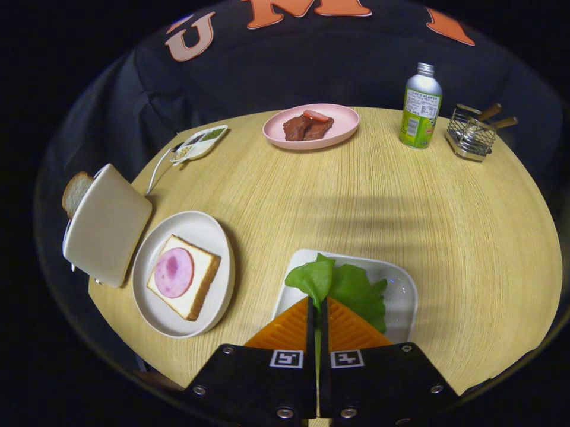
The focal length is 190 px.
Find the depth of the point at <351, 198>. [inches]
About 9.7 in from the camera.
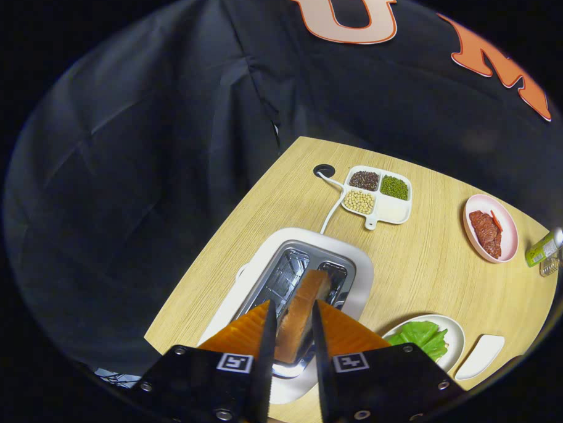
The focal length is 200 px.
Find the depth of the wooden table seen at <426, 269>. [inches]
About 11.6 in from the camera.
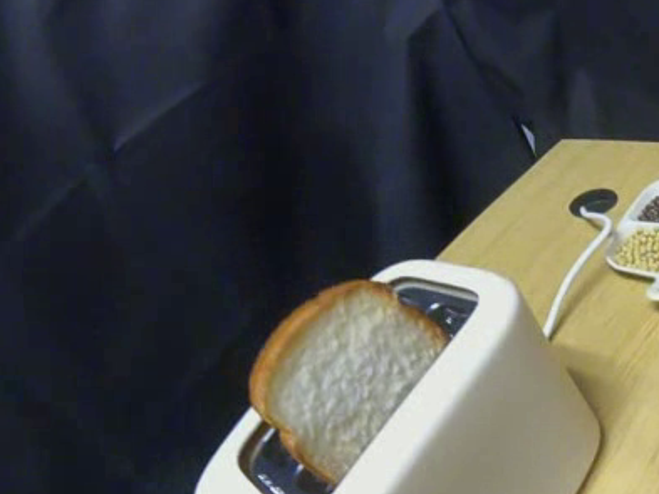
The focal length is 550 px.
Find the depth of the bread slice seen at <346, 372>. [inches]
About 9.4 in from the camera.
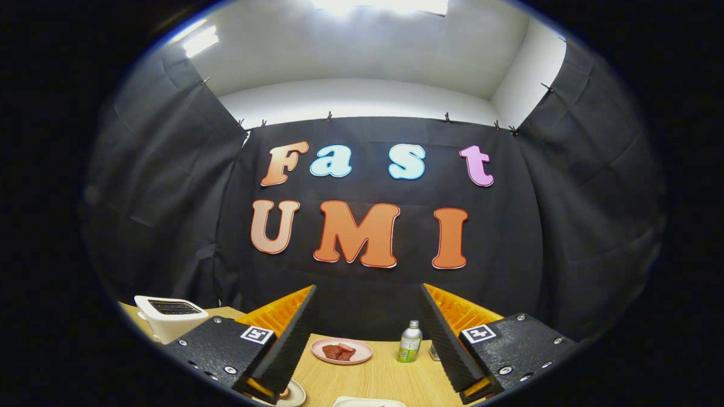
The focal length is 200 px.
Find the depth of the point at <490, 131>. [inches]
About 46.1 in from the camera.
